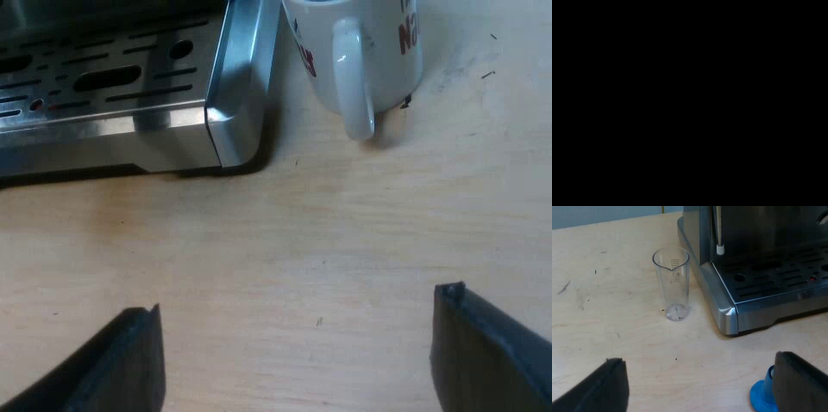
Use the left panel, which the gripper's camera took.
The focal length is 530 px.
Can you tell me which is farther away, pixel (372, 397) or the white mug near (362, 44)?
The white mug near (362, 44)
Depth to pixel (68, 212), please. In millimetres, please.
About 404 mm
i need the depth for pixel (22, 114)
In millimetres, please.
About 388 mm
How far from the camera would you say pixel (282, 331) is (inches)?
About 12.0 in
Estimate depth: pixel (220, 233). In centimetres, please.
About 35.3 cm
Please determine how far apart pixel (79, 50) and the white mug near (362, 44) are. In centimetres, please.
About 22.8 cm
